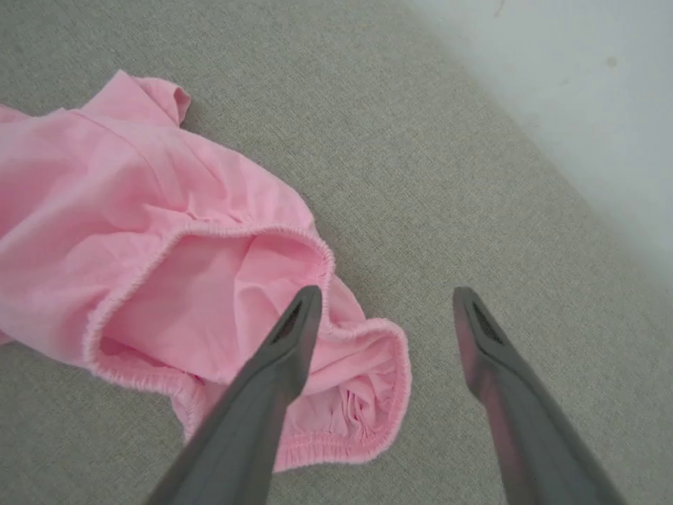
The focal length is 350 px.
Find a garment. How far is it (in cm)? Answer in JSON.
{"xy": [117, 232], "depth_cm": 16.1}
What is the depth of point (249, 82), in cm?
23.9
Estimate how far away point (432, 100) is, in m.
0.297
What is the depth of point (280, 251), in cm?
17.7
